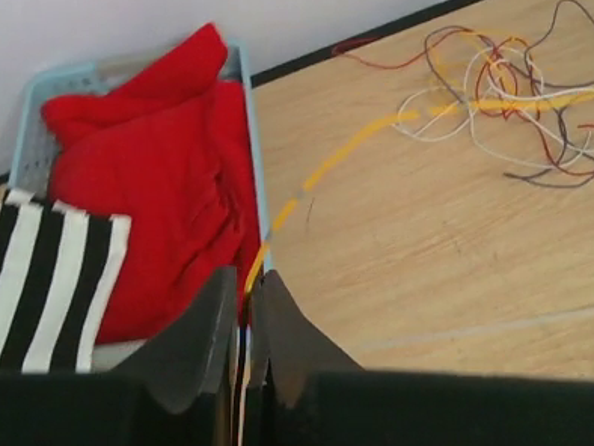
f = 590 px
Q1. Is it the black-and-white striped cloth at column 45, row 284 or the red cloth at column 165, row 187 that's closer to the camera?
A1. black-and-white striped cloth

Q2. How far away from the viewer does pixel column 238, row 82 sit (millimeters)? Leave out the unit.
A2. 539

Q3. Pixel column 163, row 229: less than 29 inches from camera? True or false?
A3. True

